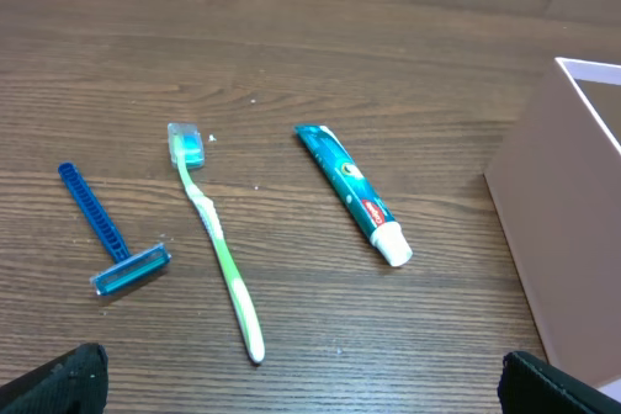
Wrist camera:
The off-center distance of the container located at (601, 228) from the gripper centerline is 15.0 centimeters to the right.
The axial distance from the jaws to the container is 10.9 centimeters.
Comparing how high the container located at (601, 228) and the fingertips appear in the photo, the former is higher.
